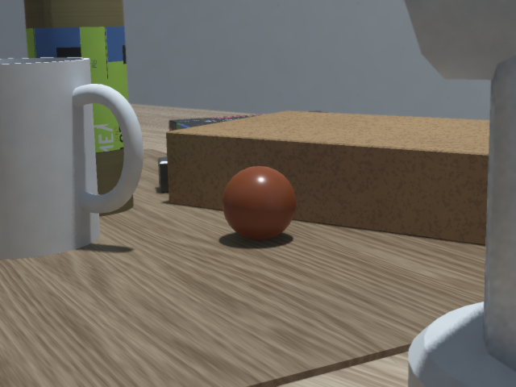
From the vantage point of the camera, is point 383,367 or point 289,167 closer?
point 383,367

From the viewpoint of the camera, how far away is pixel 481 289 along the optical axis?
36.4 cm

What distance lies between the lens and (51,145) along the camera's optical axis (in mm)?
426

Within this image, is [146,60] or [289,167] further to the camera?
[146,60]

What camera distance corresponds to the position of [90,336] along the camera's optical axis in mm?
318

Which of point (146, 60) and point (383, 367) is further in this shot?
point (146, 60)

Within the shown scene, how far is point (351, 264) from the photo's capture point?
0.406 metres

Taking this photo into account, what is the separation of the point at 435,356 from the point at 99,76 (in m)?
0.347

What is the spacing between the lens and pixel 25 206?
1.393 ft

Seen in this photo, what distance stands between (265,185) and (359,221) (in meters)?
0.068

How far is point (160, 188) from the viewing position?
59.7 centimetres

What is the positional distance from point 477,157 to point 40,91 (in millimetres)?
222

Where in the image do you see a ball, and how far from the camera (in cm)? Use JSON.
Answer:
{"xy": [259, 203], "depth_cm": 43.3}

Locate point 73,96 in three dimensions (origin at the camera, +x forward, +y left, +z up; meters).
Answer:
(0.432, 0.095, 0.050)

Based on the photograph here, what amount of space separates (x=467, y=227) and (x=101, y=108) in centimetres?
22.7

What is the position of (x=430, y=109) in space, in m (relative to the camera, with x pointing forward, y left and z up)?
(3.258, -0.666, 0.326)

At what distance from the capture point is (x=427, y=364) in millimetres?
207

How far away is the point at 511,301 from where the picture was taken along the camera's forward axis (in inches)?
7.79
